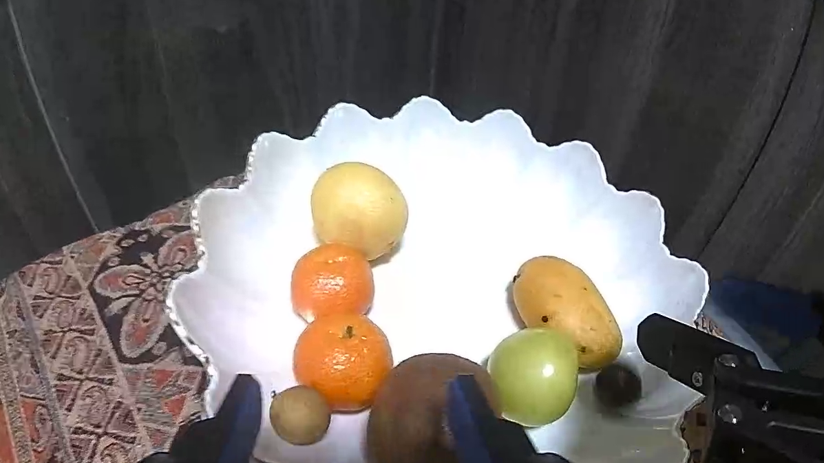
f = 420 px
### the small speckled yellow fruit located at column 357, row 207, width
The small speckled yellow fruit located at column 357, row 207: about 5.8 cm.

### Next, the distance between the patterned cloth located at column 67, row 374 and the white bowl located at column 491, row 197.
That's roughly 30.8 cm.

